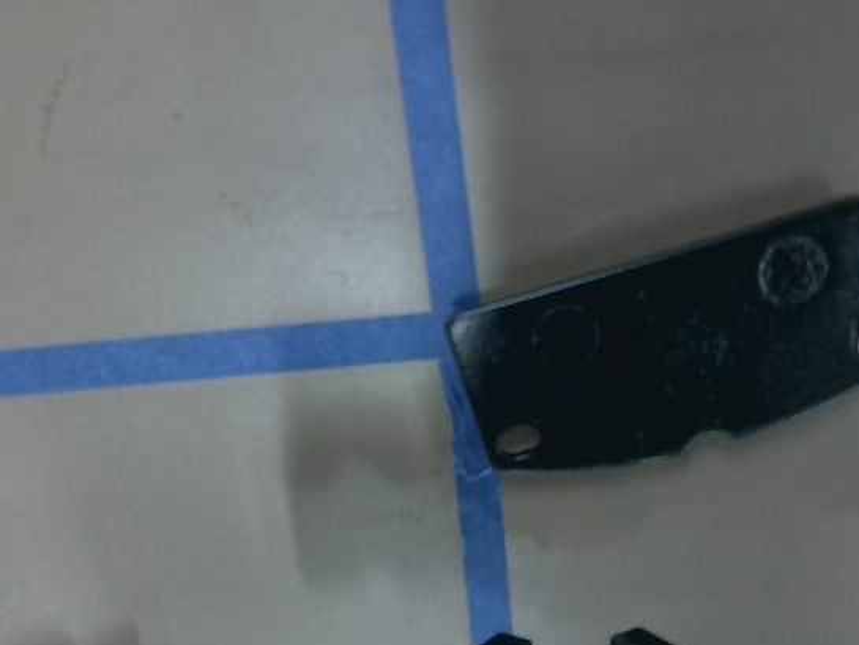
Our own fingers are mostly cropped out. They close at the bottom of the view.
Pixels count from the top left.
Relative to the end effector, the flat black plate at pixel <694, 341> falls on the right.
